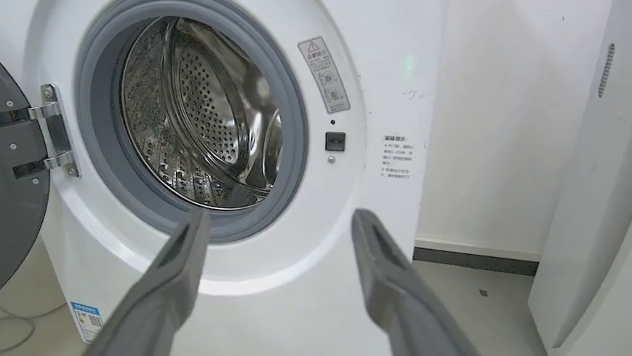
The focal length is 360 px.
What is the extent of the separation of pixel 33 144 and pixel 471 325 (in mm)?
879

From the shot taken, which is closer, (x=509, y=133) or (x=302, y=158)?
(x=302, y=158)

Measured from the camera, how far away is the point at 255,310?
514mm

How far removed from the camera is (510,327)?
0.785 metres

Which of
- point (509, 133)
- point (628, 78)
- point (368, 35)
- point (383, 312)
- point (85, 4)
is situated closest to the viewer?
point (383, 312)

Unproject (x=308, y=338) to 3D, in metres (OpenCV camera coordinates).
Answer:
(-0.010, 0.236, 0.513)

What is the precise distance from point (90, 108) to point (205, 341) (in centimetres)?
40.5

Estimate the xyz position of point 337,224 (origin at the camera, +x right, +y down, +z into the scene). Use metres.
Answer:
(0.027, 0.058, 0.448)

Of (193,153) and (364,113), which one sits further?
(193,153)

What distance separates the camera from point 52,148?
475 mm

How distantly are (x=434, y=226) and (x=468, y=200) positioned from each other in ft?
0.346

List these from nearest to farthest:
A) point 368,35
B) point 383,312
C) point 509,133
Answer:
1. point 383,312
2. point 368,35
3. point 509,133

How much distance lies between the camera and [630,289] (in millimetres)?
550

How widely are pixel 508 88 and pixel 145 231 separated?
779 mm

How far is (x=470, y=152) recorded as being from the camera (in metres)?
0.871

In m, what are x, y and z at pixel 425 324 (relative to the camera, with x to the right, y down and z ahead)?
(0.022, 0.030, 0.073)

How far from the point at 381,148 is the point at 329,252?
5.82 inches

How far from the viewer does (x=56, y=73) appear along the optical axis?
45.9 centimetres

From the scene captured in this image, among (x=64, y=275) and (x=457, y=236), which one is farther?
(x=457, y=236)

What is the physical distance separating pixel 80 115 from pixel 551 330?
894mm

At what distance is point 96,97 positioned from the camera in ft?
1.553

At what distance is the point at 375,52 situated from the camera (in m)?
0.353

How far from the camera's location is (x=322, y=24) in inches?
14.55
